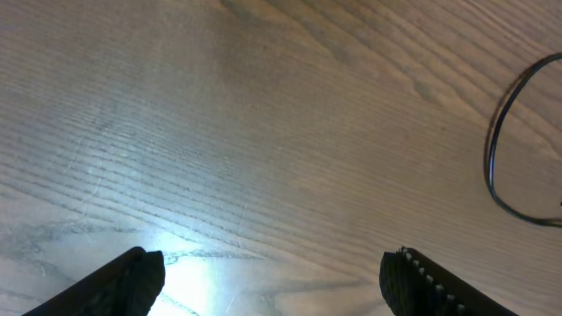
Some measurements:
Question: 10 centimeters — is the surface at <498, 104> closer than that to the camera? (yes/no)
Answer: no

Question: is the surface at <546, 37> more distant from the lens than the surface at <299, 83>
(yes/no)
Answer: yes

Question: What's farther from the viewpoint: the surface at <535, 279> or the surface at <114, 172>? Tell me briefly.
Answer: My answer is the surface at <535, 279>.

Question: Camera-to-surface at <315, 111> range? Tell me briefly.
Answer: Looks like 26.9 centimeters.

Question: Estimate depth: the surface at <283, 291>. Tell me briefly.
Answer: It's roughly 30.4 centimeters from the lens.

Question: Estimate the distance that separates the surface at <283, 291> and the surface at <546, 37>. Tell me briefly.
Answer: ~34.2 centimeters

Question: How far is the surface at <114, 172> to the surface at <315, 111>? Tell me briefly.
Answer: Close to 16.3 centimeters.

